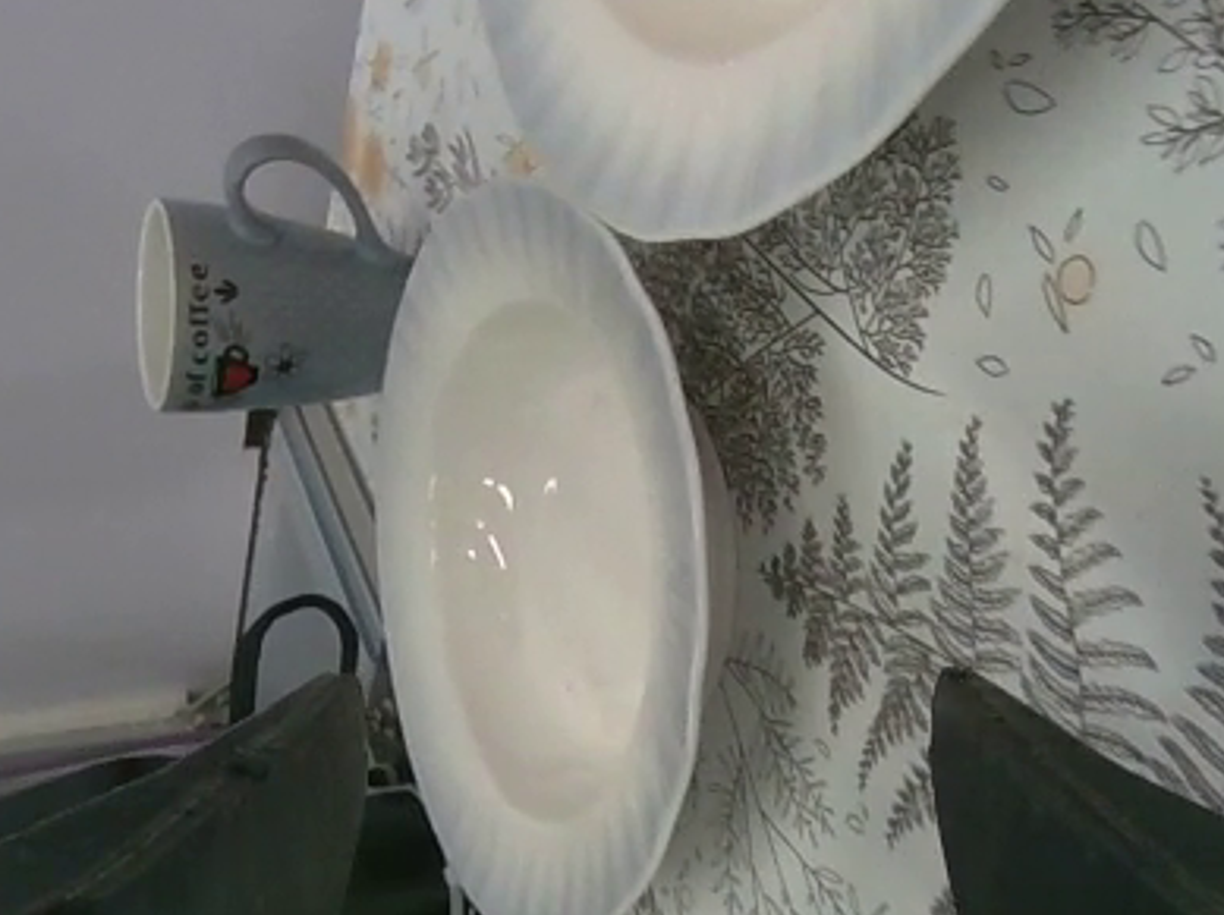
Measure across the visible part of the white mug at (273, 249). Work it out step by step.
Real size ≈ 8.7 cm
Edges: (273, 136), (273, 410)
Size in the image = 410 - 136 = 274 px
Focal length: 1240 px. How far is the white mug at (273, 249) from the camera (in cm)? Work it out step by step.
Depth = focal length × real size / size in the image = 1240 × 8.7 / 274 = 39.4 cm
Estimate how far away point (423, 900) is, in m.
0.390
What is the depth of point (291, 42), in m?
0.510
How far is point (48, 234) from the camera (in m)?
0.519
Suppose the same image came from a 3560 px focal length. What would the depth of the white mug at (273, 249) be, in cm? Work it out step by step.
Depth = focal length × real size / size in the image = 3560 × 8.7 / 274 = 113.0 cm
